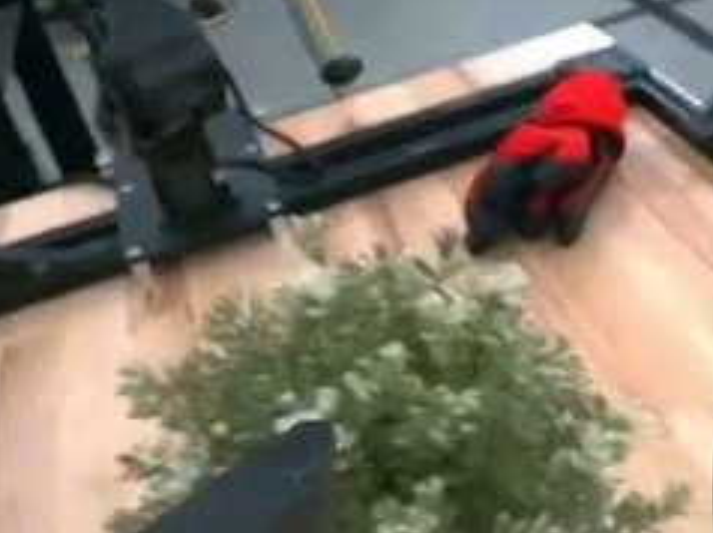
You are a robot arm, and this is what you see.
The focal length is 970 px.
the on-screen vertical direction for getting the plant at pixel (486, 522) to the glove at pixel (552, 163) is up
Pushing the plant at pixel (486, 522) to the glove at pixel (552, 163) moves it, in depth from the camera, farther
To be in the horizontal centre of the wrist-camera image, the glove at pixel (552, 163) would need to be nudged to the left.
